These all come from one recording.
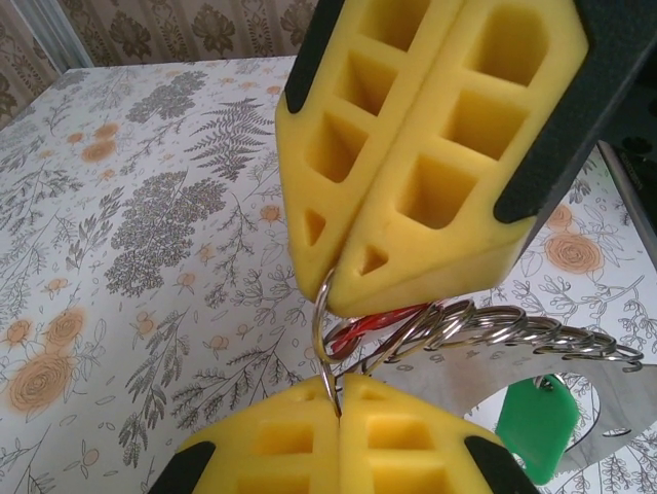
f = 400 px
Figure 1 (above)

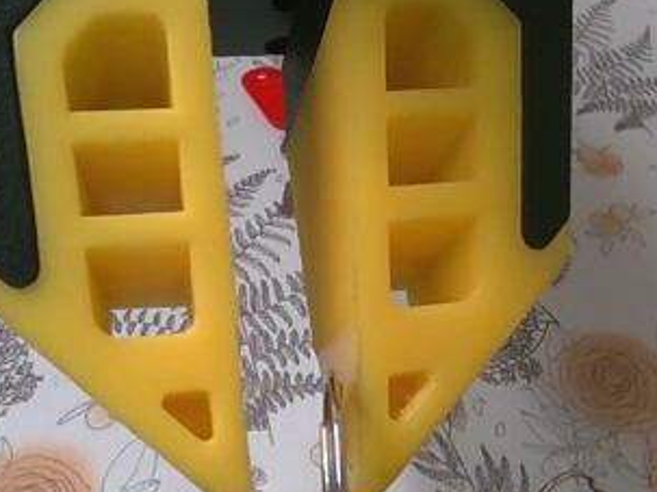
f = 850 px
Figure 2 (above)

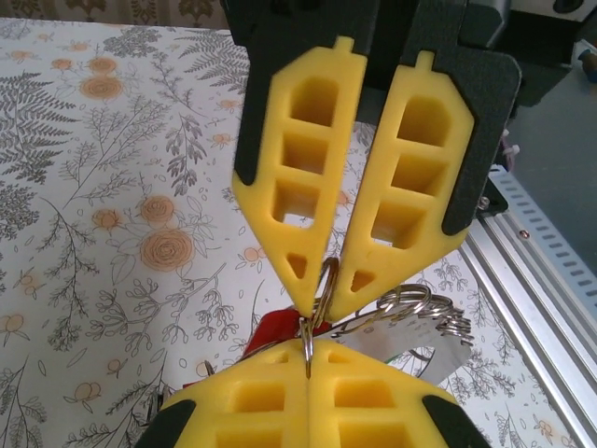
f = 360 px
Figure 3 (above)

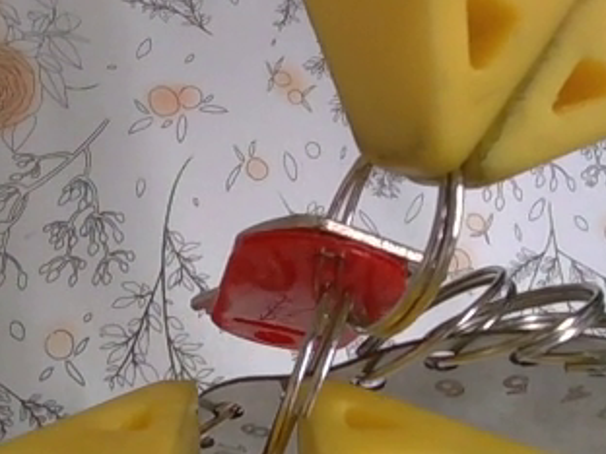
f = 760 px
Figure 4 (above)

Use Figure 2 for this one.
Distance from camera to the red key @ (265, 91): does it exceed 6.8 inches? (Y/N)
Y.
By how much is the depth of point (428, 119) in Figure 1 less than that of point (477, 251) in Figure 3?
11.1 inches.
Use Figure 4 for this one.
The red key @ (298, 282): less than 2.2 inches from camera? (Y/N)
N.
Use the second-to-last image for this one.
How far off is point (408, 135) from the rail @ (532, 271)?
12.7 inches.
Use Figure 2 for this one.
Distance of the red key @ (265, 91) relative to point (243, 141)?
1.3 inches.
